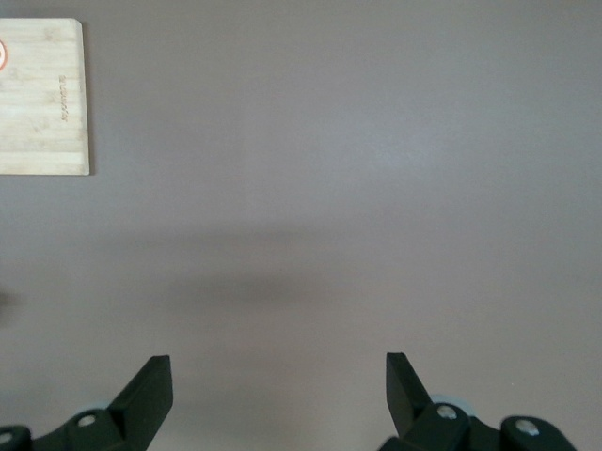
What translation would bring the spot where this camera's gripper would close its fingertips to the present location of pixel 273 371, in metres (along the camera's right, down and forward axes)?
(-0.041, 0.187, 0.455)

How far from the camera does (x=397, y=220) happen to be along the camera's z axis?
575mm

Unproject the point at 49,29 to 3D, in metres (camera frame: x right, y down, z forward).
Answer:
(-0.397, -0.309, 0.565)

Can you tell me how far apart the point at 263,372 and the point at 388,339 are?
0.218 metres

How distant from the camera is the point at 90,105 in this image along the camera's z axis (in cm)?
58.6

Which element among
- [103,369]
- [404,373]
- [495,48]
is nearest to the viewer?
[404,373]

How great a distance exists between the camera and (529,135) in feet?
1.794

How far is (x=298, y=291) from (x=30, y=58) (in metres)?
0.566

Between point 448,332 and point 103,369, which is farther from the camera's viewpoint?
point 103,369

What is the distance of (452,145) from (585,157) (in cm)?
19.9

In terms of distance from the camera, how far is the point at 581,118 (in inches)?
21.21

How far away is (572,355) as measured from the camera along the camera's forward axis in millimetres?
582

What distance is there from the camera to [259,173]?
581 millimetres

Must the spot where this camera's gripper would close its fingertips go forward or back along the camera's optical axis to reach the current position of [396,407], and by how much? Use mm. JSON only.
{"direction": "back", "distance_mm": 34}

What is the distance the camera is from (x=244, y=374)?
0.623m

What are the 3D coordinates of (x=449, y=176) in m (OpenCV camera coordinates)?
(0.226, -0.079, 0.562)

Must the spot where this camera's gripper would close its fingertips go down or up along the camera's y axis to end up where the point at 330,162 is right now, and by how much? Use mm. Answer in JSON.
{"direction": "up", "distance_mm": 162}

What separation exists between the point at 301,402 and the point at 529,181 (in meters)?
0.515

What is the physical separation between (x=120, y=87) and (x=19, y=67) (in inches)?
6.38

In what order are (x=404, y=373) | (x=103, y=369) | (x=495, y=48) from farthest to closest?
(x=103, y=369), (x=495, y=48), (x=404, y=373)

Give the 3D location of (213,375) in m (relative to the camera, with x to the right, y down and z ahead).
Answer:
(-0.156, 0.257, 0.627)

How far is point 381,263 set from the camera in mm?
585

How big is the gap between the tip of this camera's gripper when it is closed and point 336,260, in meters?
0.430

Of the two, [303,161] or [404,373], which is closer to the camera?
[404,373]

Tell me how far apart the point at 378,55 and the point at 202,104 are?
0.926 ft

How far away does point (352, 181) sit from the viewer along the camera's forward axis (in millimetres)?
573

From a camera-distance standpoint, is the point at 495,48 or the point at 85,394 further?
the point at 85,394
